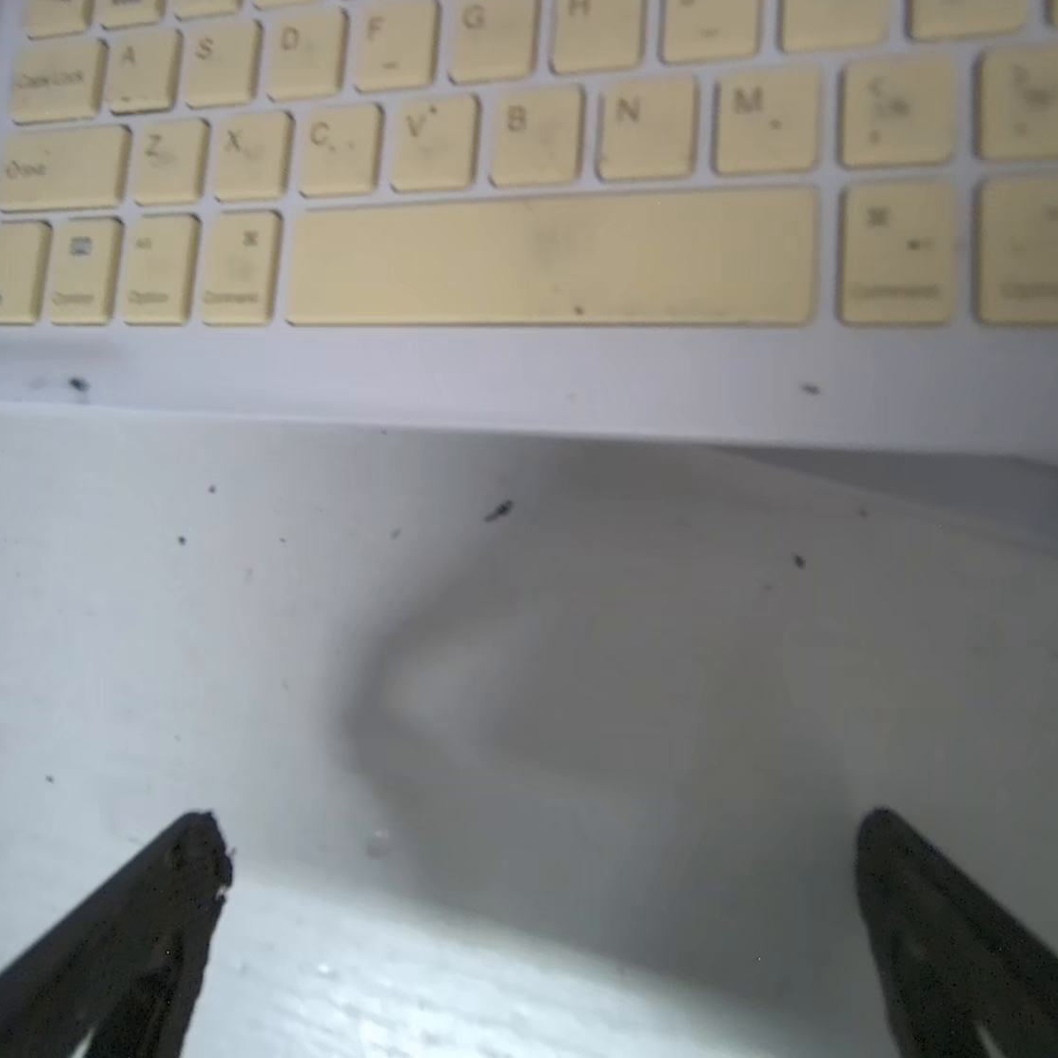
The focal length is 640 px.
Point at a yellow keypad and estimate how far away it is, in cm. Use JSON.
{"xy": [897, 286], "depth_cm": 8.2}
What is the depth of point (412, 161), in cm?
10.2
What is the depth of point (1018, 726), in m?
0.095
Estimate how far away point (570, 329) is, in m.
0.092
